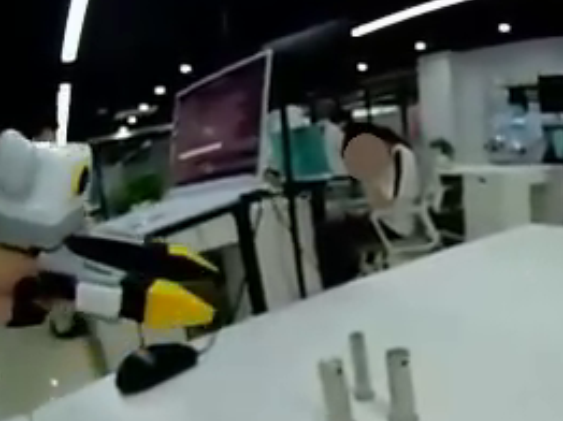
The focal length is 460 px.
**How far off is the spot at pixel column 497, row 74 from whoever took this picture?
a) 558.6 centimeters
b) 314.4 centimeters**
a

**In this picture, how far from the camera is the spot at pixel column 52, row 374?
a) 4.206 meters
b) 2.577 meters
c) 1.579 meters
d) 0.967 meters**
b

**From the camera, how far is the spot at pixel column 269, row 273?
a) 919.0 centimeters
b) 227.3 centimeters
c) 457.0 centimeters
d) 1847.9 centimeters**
b

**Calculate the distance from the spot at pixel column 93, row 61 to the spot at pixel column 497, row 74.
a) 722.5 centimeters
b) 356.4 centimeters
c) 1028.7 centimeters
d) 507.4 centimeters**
d

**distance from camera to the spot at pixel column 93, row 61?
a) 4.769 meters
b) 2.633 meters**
a

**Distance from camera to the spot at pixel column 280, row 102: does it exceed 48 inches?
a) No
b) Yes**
b

